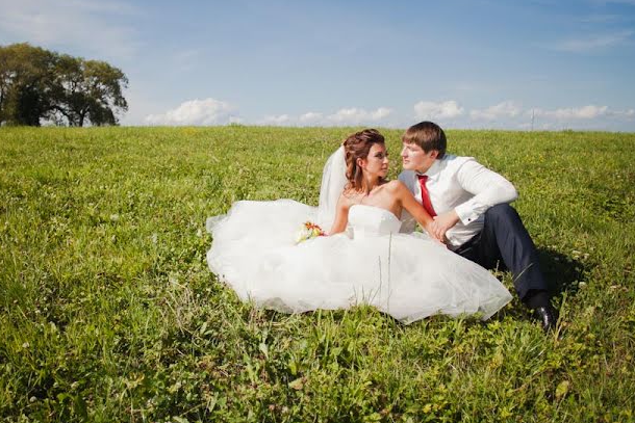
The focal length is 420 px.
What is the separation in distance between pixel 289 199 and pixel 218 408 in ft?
20.3

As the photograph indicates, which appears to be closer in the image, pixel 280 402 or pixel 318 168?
pixel 280 402

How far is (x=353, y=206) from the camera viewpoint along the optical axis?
5825 mm

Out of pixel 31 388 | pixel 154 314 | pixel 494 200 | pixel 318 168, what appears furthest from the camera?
pixel 318 168

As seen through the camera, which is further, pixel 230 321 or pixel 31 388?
pixel 230 321

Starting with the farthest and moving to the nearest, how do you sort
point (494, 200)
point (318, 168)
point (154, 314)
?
point (318, 168), point (494, 200), point (154, 314)

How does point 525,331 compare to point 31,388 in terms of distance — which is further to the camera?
point 525,331

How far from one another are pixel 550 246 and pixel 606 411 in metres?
3.73

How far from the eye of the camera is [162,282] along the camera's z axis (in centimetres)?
487

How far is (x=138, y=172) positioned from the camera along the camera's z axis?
34.6 ft

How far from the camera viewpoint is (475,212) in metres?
5.36

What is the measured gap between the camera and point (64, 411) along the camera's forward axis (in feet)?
9.19

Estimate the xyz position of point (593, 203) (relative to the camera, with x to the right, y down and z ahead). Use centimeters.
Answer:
(557, -14, 919)

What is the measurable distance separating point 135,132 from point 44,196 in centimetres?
1224

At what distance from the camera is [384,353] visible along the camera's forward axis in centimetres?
378

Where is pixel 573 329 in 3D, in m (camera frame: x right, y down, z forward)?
(2.49, 1.18, 4.34)

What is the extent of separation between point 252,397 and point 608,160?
14615 millimetres

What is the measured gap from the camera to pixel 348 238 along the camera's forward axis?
5421 millimetres

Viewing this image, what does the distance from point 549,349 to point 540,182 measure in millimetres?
8058

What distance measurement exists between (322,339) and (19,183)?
823cm

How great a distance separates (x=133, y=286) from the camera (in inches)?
183

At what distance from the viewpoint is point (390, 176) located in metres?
12.0

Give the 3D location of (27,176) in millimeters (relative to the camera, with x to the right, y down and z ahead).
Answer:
(-6828, -833, 9222)
